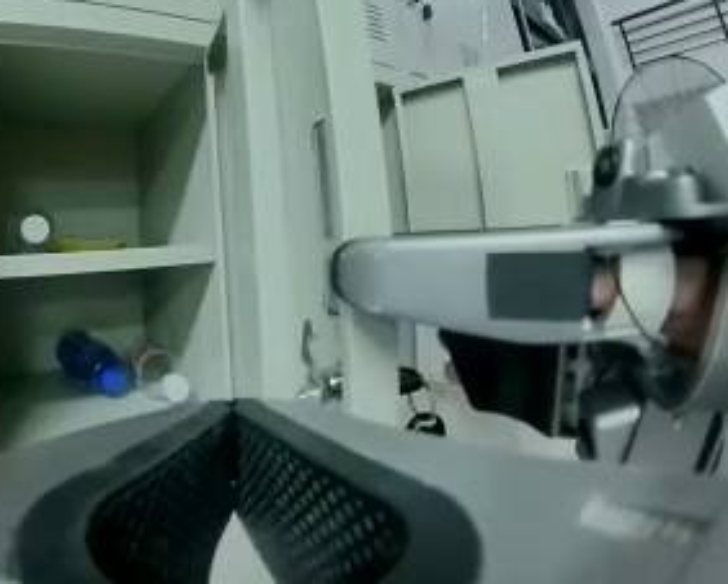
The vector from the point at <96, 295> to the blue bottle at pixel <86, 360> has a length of 6.5 inches.
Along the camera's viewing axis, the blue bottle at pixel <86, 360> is 18.5 inches out.
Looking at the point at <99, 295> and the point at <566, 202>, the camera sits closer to the point at <566, 202>.
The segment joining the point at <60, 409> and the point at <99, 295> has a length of 9.8 inches.
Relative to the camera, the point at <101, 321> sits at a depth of 23.4 inches.
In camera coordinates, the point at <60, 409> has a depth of 16.1 inches.
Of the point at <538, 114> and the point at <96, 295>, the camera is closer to the point at <538, 114>.
